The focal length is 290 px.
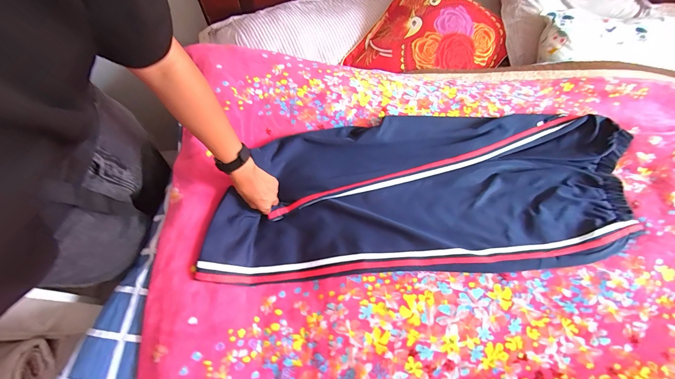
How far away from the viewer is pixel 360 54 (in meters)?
0.93

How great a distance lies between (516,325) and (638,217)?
15.60 inches

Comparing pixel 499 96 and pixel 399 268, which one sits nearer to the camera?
pixel 399 268

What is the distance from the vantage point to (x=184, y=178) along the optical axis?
61.7 centimetres

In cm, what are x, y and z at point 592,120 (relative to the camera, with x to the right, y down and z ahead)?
(65.3, -17.6, 74.6)

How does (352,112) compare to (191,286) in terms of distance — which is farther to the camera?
(352,112)

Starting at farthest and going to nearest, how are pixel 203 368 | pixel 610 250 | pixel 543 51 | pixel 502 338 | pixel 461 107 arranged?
pixel 543 51 > pixel 461 107 > pixel 610 250 > pixel 502 338 > pixel 203 368

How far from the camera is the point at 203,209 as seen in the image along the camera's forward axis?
588 millimetres

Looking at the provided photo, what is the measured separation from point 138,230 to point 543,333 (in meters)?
0.80

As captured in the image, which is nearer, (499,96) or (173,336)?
(173,336)

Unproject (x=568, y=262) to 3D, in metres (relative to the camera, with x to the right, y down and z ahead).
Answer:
(0.479, 0.151, 0.604)

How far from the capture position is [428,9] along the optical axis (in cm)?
88.7

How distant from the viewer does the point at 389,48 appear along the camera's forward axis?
0.90 meters

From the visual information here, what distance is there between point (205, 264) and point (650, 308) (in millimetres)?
842

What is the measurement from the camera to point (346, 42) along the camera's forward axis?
3.121 ft

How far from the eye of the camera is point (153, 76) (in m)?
0.38

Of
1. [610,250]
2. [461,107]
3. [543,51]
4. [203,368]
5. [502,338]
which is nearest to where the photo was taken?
[203,368]

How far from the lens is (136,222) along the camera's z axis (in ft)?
1.89

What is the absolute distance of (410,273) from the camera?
0.59 meters

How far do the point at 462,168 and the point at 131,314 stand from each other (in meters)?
0.76

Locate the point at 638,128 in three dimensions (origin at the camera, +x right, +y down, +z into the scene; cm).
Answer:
(77.4, -15.8, 75.1)

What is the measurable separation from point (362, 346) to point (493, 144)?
56.5 centimetres

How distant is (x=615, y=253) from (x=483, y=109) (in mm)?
436
